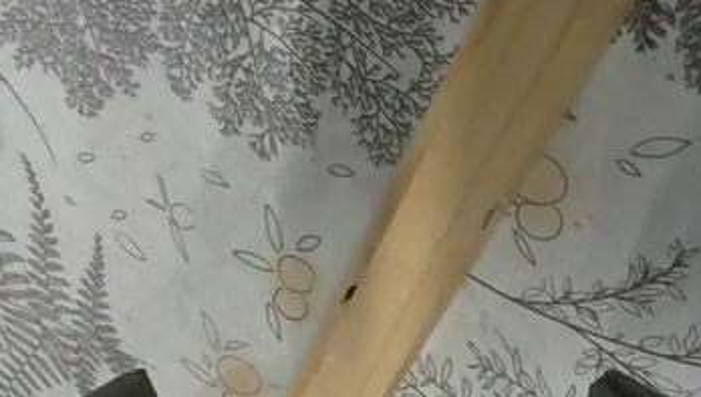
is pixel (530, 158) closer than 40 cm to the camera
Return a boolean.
true
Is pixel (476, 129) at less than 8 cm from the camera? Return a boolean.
false
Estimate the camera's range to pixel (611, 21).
14.0 cm
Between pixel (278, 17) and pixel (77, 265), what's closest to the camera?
pixel (278, 17)
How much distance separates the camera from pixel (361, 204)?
17.7 cm
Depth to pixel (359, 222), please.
17.8 cm
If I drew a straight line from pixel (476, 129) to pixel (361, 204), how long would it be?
3.2 cm
